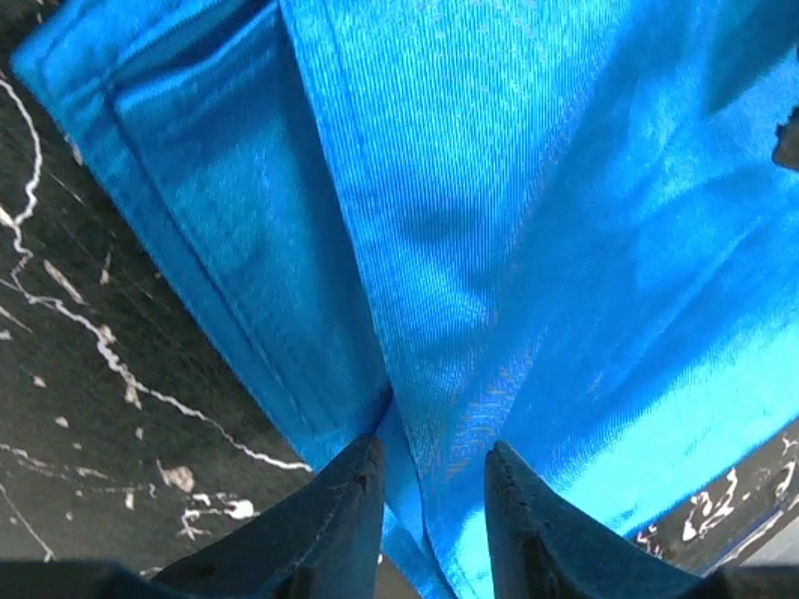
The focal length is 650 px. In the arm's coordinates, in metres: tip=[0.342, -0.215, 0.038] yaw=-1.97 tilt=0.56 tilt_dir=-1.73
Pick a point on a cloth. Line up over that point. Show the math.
Cloth: at (464, 209)
Spot straight below the gripper: (404, 411)
Error right in the picture: about 0.020 m
Error up in the picture: about 0.046 m
Picture right, in the arm's axes = (cos(yaw), sin(yaw)) = (cos(-1.97), sin(-1.97)) = (-0.389, -0.921)
Picture up, in the arm's axes = (-sin(yaw), cos(yaw)) = (0.921, -0.389)
Move = error right * picture right + error up * picture up = 0.020 * (-0.389, -0.921) + 0.046 * (0.921, -0.389) = (0.035, -0.036) m
New position = tip + move = (0.342, -0.215) + (0.035, -0.036) = (0.377, -0.251) m
Length of the move = sqrt(0.035^2 + (-0.036)^2) = 0.050 m
Lined up already (within 0.02 m)? 0.050 >= 0.02, so no
